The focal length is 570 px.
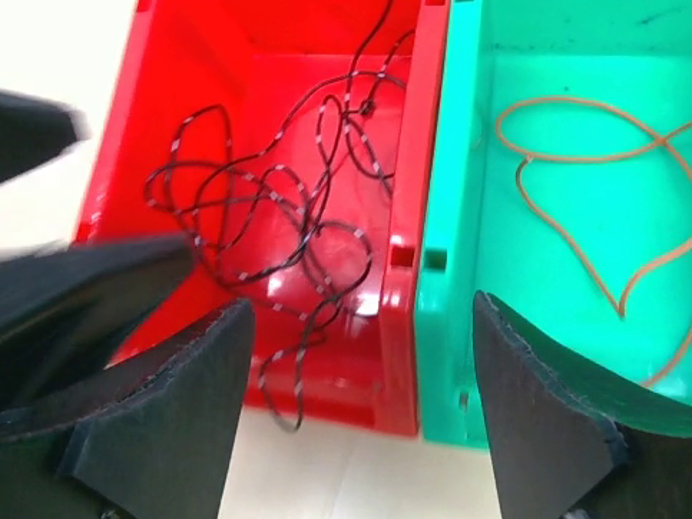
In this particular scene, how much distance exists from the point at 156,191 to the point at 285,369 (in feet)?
0.275

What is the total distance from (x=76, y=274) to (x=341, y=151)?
6.48 inches

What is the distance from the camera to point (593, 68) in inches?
9.32

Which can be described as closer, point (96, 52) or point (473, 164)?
point (473, 164)

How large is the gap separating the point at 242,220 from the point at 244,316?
0.132m

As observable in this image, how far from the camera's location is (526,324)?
4.58 inches

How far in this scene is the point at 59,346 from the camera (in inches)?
4.50

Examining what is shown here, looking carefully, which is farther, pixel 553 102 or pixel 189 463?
pixel 553 102

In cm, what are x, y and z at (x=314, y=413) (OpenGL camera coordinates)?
(-1.1, -5.5, -20.6)

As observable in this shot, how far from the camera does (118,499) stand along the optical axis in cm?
7.6

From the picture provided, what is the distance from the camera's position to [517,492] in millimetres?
100

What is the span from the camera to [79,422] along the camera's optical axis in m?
0.071

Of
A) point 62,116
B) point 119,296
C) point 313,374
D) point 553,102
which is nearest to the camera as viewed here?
point 119,296

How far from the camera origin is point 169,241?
138mm

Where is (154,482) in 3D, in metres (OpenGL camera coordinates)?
(-0.028, -0.033, -0.087)

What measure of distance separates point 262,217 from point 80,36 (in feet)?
0.535

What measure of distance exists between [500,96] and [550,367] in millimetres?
181

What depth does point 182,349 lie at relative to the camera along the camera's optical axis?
0.353 ft

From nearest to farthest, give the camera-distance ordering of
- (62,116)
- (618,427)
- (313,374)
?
(618,427)
(62,116)
(313,374)

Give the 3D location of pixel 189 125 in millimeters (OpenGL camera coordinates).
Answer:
(-64, 56, -236)

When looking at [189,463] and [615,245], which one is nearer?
[189,463]

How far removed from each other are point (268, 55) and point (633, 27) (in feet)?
0.545

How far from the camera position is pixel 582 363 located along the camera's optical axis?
3.71 inches
